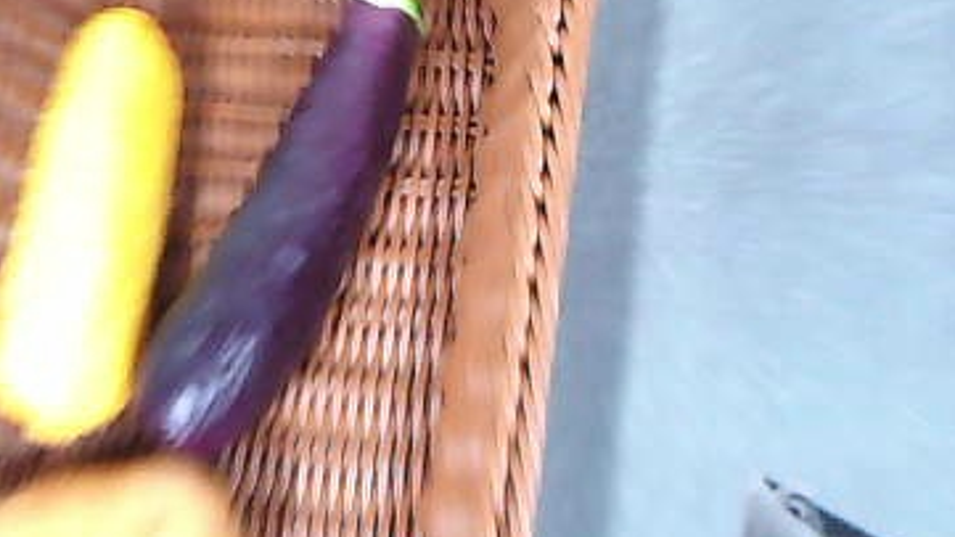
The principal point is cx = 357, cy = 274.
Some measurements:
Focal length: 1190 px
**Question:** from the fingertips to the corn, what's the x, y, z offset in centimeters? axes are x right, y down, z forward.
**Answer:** (-7.8, -3.0, 21.0)

